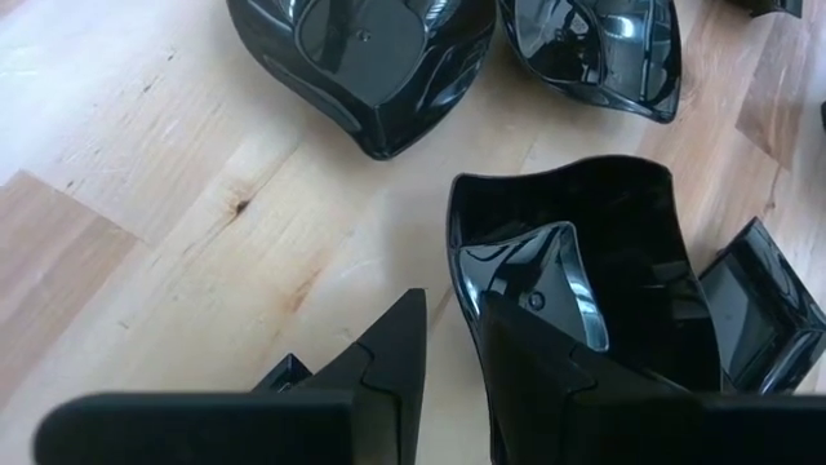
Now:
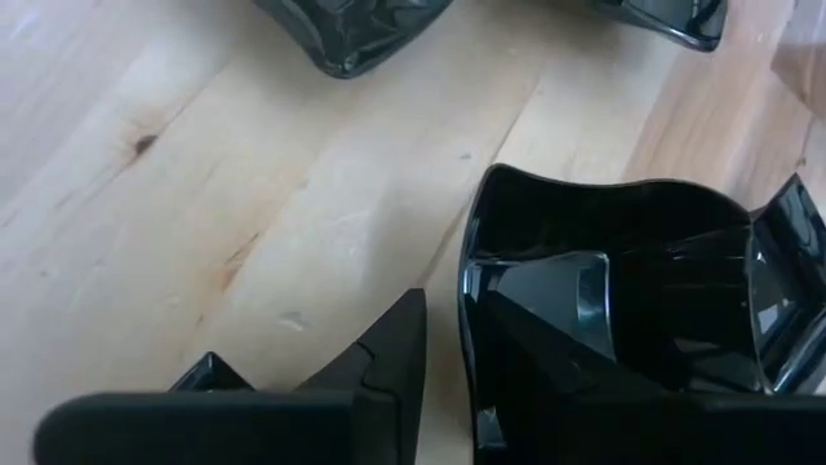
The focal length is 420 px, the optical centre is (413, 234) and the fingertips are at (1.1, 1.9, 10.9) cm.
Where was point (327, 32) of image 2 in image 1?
[369, 125]
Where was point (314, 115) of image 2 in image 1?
[359, 184]
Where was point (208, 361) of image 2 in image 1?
[288, 360]
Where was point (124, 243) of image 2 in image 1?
[227, 277]
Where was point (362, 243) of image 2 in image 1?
[394, 276]
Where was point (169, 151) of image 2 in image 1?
[258, 211]
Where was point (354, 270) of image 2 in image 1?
[388, 297]
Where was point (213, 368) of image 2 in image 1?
[292, 366]
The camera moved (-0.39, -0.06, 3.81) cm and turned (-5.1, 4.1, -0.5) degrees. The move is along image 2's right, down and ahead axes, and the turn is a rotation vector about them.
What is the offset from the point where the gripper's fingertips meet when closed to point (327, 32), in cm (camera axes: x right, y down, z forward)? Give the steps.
Same point in image 1: (369, 125)
Lens distortion: small
With the camera's turn undone = (369, 125) rotated by (5.1, -4.1, 0.5) degrees = (338, 82)
Parallax in y = 82 - 32 = 50 px
Pixels from centre = 82 - 234 = -152 px
Depth = (focal length * move down - pixels from centre * move ahead) / parallax = (420 * (-0.06) - (-152) * 3.81) / 50 = (-25.2 - (-579.12)) / 50 = 553.92 / 50 = 11.1 cm
Right of the camera = (x - centre x) * depth / focal length = (327 - 413) * 11.1 / 420 = -2.3 cm
Down from the camera = (y - centre y) * depth / focal length = (32 - 234) * 11.1 / 420 = -5.3 cm
Offset = (right, down, depth) - fingertips = (-2.3, -5.3, 11.1) - (1.1, 1.9, 10.9) = (-3.4, -7.2, 0.2) cm
Would closing now pinch that exact spot? no
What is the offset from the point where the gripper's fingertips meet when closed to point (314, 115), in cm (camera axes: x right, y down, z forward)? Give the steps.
Same point in image 1: (359, 184)
Lens distortion: small
With the camera's turn undone = (359, 184) rotated by (5.1, -4.1, 0.5) degrees = (328, 144)
Parallax in y = 144 - 115 = 29 px
Pixels from centre = 144 - 234 = -90 px
Depth = (focal length * move down - pixels from centre * move ahead) / parallax = (420 * (-0.06) - (-90) * 3.81) / 29 = (-25.2 - (-342.9)) / 29 = 317.7 / 29 = 11.0 cm
Right of the camera = (x - centre x) * depth / focal length = (314 - 413) * 11.0 / 420 = -2.6 cm
Down from the camera = (y - centre y) * depth / focal length = (115 - 234) * 11.0 / 420 = -3.1 cm
Offset = (right, down, depth) - fingertips = (-2.6, -3.1, 11.0) - (1.1, 1.9, 10.9) = (-3.7, -5.0, 0.1) cm
Would closing now pinch that exact spot? no
